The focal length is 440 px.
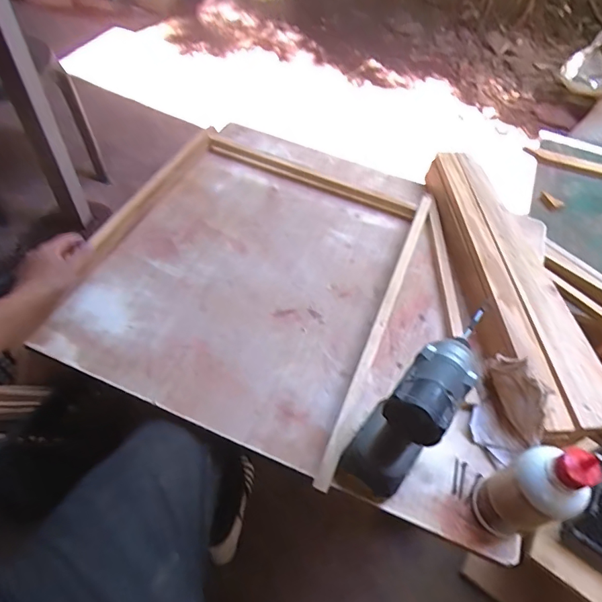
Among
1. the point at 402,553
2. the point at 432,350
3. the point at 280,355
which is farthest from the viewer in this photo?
the point at 402,553

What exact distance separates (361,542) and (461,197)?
83.7 cm

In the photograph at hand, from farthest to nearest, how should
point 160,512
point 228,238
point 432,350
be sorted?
point 228,238
point 160,512
point 432,350

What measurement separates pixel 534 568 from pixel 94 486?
929 mm

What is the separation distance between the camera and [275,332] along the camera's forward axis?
27.90 inches

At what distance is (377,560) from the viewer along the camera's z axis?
41.67 inches

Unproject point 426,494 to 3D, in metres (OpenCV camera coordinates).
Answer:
(0.165, 0.253, 0.577)

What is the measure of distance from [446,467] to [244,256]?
0.473 m

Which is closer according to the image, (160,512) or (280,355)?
(160,512)

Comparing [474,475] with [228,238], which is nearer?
[474,475]

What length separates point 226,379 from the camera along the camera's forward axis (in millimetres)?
652

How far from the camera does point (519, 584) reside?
0.963m

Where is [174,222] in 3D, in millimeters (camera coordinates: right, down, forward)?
(-236, -147, 821)

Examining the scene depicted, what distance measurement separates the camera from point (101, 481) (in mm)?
563

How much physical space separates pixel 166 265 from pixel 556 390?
24.68 inches

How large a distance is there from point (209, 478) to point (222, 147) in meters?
0.672

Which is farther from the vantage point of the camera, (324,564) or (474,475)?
(324,564)

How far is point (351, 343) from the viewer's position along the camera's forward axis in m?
0.720

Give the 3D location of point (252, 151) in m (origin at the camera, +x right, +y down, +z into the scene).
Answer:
(-0.104, -0.318, 0.936)

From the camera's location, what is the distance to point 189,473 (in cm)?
59.2

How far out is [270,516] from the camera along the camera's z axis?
1104mm

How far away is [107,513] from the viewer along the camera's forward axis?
0.539 meters

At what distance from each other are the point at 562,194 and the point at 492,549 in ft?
3.239
